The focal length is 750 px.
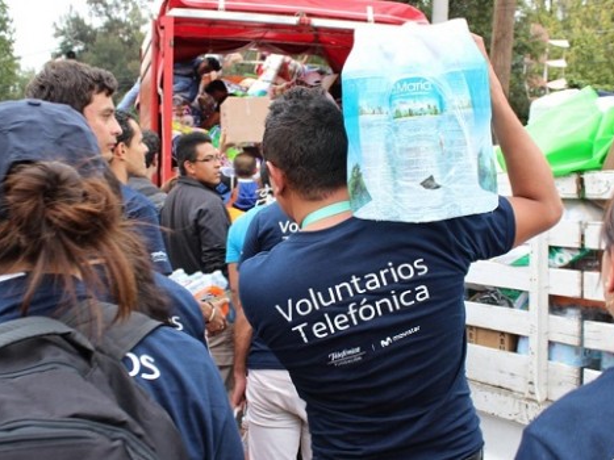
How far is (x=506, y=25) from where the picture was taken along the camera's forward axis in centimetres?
876

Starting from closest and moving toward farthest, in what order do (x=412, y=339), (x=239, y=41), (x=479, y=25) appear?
(x=412, y=339) → (x=239, y=41) → (x=479, y=25)

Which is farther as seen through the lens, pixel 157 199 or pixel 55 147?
pixel 157 199

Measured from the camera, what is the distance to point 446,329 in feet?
7.10

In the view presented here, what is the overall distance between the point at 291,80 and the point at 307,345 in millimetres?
5532

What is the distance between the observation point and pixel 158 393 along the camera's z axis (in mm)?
1404

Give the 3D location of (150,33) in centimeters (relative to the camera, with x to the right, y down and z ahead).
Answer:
(-135, -169, 645)

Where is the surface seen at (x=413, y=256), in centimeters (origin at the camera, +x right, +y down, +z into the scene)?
(29, 7, 208)

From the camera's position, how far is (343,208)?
85.9 inches

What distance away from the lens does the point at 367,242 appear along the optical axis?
2.09 metres

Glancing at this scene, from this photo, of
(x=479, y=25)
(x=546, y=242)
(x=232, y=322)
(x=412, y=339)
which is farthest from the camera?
(x=479, y=25)

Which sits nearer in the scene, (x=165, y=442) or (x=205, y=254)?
(x=165, y=442)

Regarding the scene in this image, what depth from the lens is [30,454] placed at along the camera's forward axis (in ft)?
3.52

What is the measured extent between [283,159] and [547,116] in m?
2.49

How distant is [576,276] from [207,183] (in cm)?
246

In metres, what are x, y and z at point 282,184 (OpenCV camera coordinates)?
(-0.08, -0.14, 2.26)

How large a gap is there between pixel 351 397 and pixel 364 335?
20 centimetres

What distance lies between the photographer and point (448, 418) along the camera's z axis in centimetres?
218

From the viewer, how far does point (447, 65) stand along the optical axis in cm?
193

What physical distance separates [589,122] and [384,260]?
2.36 meters

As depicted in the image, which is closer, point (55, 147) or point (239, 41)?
point (55, 147)

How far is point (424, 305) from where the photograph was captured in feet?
6.94

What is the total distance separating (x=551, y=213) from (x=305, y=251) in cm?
73
